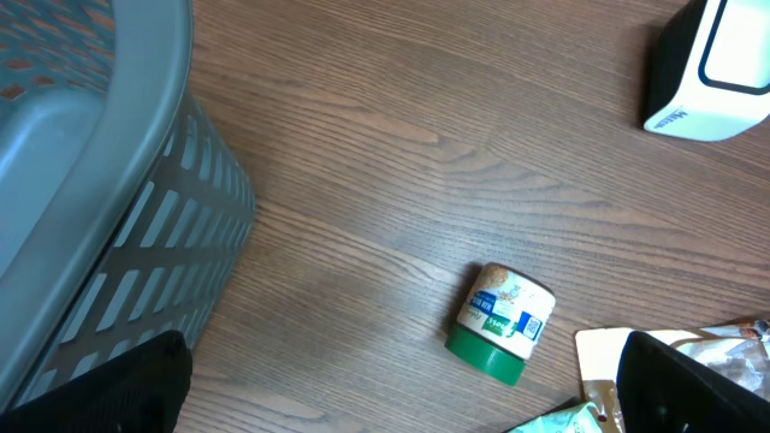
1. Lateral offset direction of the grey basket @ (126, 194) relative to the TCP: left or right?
Left.
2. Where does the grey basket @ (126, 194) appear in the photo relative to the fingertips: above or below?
Above.
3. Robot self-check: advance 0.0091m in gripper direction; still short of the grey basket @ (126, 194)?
Yes.
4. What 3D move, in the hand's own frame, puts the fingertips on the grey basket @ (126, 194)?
Left: 0.066m, then up: 0.034m, then forward: 0.022m.
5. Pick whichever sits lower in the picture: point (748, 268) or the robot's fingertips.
The robot's fingertips.
